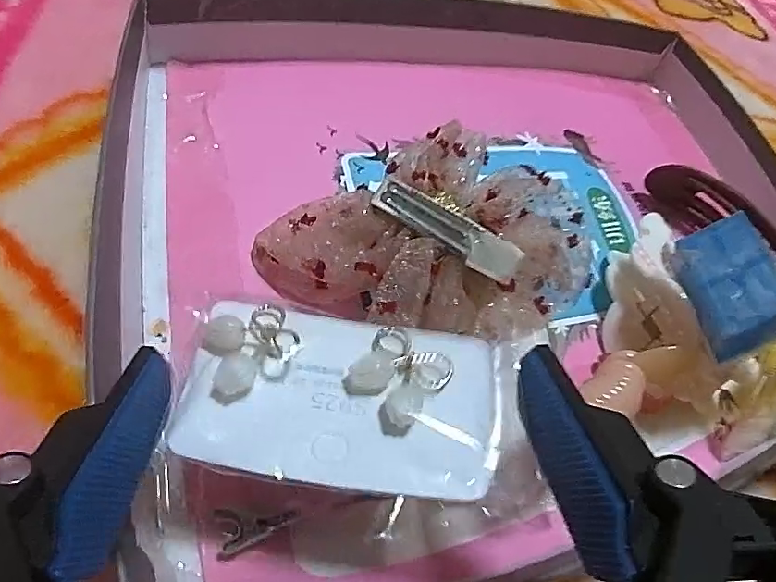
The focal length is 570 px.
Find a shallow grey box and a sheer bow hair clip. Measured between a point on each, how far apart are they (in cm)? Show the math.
Shallow grey box: at (416, 10), depth ≈ 25.3 cm
Sheer bow hair clip: at (435, 237), depth ≈ 15.3 cm
Difference across the image ≈ 10.2 cm
Depth difference = 25.3 - 15.3 = 10.0 cm
Total distance = √(difference across the image² + depth difference²) = √(10.2² + 10.0²) = 14.3 cm
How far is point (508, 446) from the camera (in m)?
0.136
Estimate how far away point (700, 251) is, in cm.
15.7
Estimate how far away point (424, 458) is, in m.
0.107
